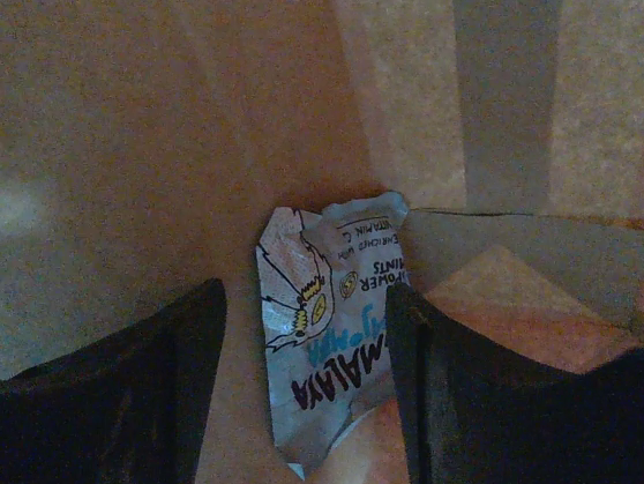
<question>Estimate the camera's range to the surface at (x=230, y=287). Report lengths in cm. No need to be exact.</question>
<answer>16 cm</answer>
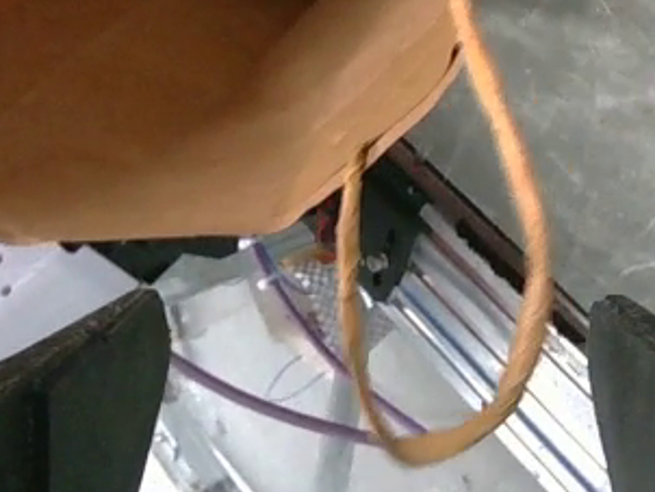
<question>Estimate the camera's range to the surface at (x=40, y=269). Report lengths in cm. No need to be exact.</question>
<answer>43 cm</answer>
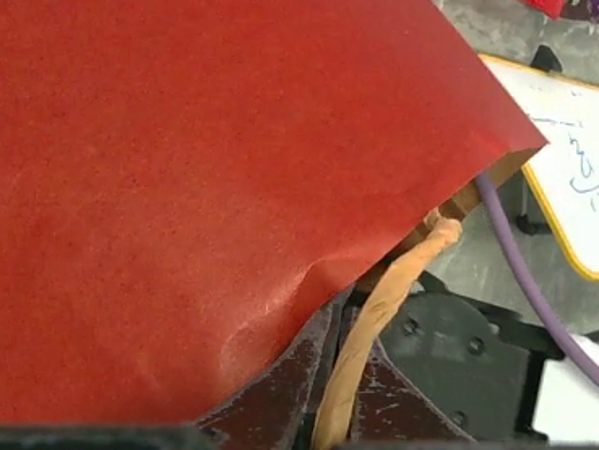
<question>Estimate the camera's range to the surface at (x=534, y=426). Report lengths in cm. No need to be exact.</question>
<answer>28 cm</answer>
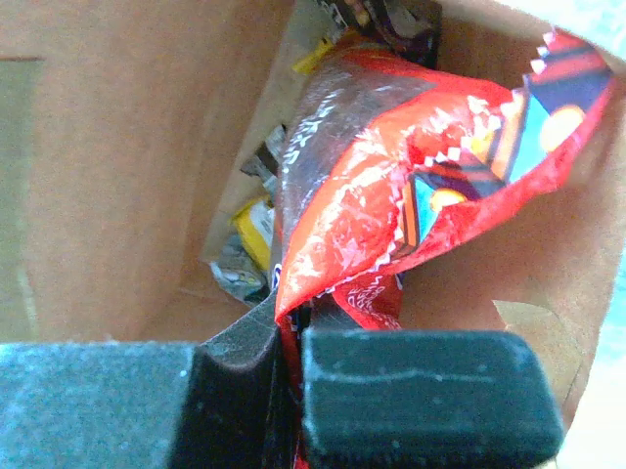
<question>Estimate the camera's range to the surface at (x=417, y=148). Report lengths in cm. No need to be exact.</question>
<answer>9 cm</answer>
